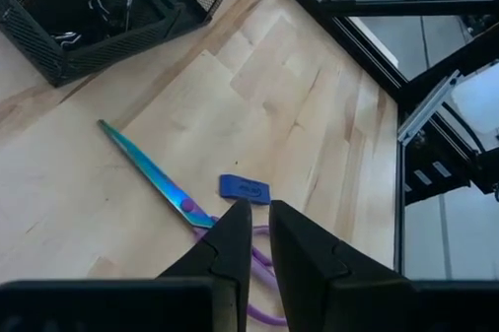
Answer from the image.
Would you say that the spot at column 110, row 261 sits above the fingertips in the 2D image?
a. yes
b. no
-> b
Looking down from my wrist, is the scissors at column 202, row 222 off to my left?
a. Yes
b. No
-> a
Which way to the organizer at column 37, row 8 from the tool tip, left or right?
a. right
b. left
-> b
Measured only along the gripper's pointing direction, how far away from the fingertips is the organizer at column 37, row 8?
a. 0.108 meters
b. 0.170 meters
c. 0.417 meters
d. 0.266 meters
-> b
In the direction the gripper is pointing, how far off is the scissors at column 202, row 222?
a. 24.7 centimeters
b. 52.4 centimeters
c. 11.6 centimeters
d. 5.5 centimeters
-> c
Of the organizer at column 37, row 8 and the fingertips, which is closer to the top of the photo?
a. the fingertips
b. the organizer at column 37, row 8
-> b
